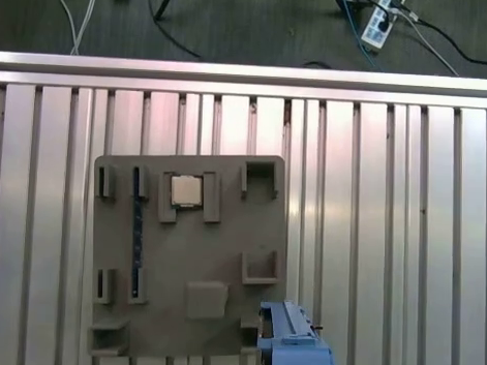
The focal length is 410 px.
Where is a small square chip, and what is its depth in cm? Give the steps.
Location: (184, 191)
Opposite edges: (186, 175), (186, 207)
Span in the image = 207 - 175 = 32 px
True span: about 3.5 cm
Distance = focal length * true span / span in the image = 410 * 3.5 / 32 = 44.8 cm
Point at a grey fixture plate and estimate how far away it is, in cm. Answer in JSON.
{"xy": [186, 260], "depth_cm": 44.3}
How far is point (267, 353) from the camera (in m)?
0.15
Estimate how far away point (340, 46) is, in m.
1.35
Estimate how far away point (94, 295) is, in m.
0.42
